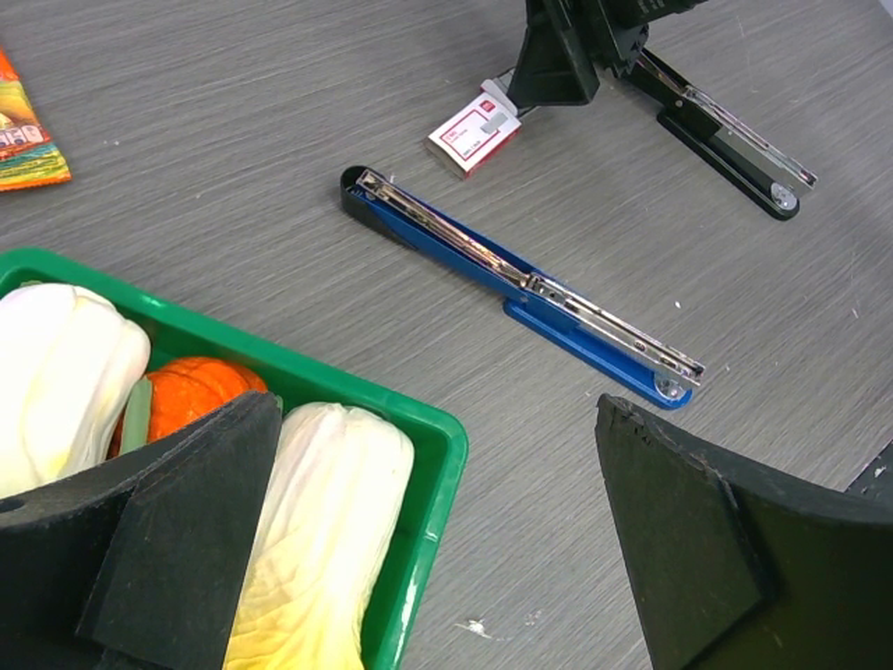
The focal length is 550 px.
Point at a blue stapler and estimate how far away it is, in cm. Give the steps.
Position in the image: (553, 310)
Edge pixels: (341, 184), (693, 393)
Span in the image = √((693 - 341)² + (393 - 184)²) = 409 px
Actual span ≈ 28.8 cm
Depth = focal length · actual span / span in the image = 550 · 28.8 / 409 = 38.7 cm
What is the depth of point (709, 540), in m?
0.087
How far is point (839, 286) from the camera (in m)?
0.484
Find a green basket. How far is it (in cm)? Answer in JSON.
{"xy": [177, 331], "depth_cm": 26.7}
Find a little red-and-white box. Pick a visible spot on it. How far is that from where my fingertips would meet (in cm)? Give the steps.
Where the fingertips would meet: at (435, 405), depth ≈ 14.9 cm
Little red-and-white box: at (469, 138), depth ≈ 40.6 cm
Forward = object depth - fingertip depth = 40.6 - 14.9 = 25.7 cm
Right of the fingertips ≈ 1.9 cm
Down from the fingertips ≈ -16.6 cm
Straight-line distance = √(forward² + right² + down²) = √(25.7² + 1.9² + (-16.6)²) = 30.7 cm
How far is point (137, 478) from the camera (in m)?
0.086
